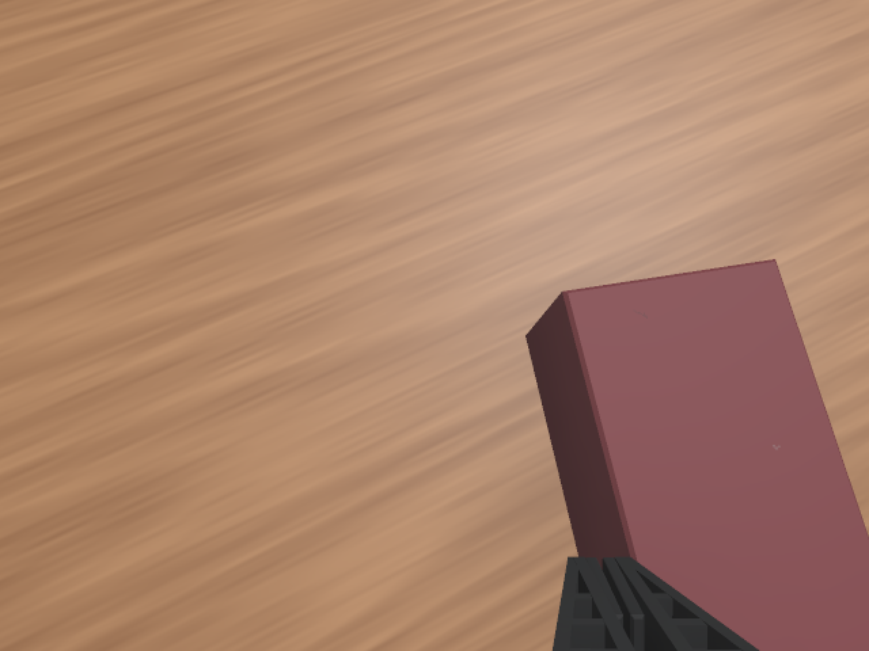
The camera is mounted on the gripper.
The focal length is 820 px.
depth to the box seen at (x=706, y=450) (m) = 0.158
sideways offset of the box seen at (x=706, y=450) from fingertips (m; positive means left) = -0.023
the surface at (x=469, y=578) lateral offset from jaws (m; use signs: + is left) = 0.023
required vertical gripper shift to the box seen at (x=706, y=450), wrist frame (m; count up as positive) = 0.023
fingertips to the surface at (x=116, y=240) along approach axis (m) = 0.046
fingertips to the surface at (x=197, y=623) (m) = 0.082
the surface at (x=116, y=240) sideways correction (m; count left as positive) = 0.104
